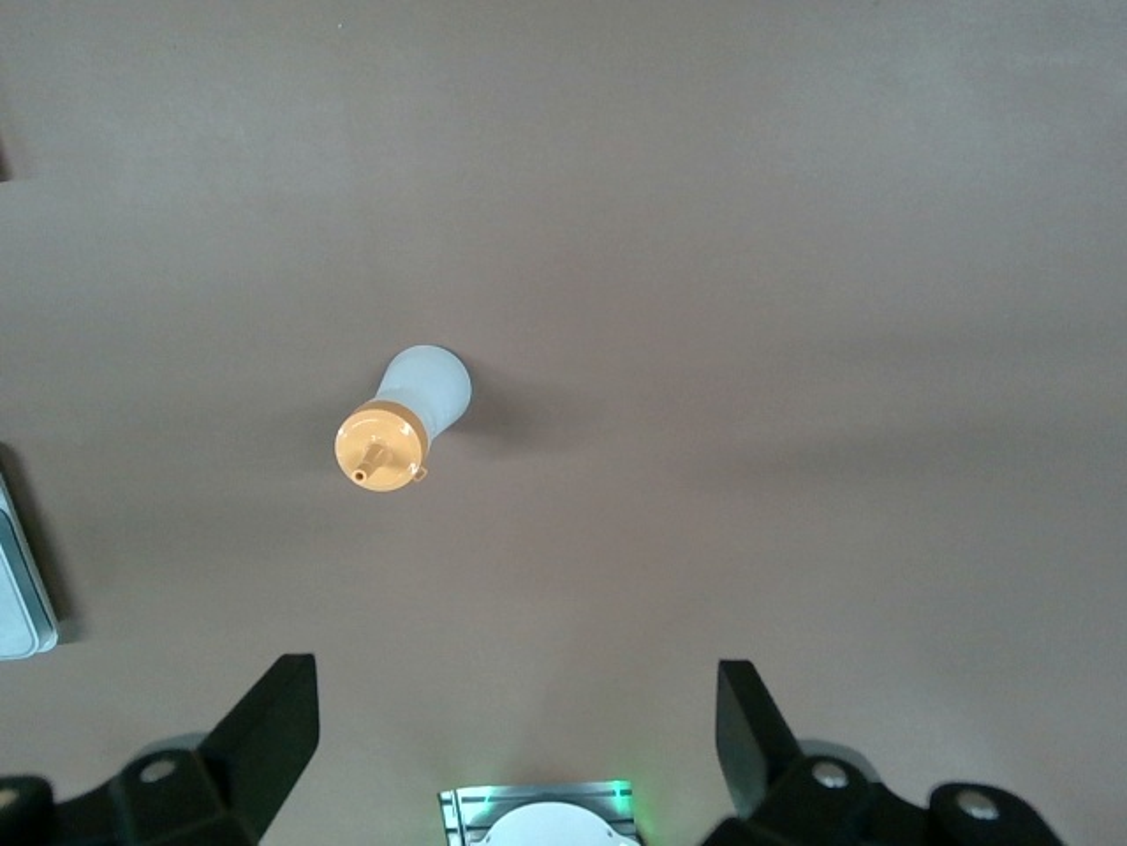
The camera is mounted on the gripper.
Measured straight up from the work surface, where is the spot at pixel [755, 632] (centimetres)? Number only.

0.0

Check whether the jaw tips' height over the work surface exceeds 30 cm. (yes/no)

yes

